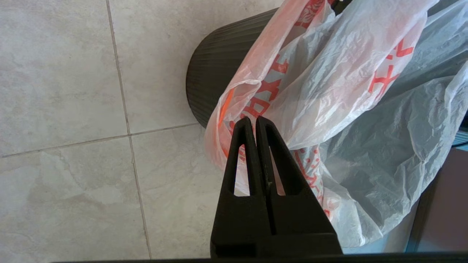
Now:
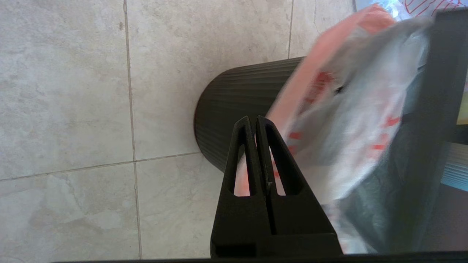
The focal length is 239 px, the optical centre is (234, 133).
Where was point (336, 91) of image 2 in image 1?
moved
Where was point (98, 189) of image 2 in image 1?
[94, 164]
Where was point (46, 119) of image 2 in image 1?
[29, 93]
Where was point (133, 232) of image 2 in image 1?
[135, 206]
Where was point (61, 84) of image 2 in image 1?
[40, 54]
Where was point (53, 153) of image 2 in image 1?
[42, 129]
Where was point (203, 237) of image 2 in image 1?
[207, 209]
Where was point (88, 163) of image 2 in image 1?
[80, 138]
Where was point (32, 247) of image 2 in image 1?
[35, 223]
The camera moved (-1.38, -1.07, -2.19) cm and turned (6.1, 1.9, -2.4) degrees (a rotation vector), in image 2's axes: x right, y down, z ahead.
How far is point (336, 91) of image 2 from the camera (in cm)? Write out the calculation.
Same point in image 1: it moved, so can't triangulate
Depth ≈ 16.2 cm
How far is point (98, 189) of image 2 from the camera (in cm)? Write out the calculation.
Same point in image 1: (94, 164)
Lens distortion: small
Without the rotation = (94, 164) rotated by (-6.1, -1.9, 2.4) degrees = (79, 185)
Parallax in x = 79 - 98 = -19 px
Pixels from centre = 79 - 234 = -155 px
Depth = (focal length * move right - pixels from centre * move ahead) / parallax = (239 * (-1.38) - (-155) * (-2.19)) / (-19) = (-329.82 - 339.45) / (-19) = -669.27 / (-19) = 35.2 cm
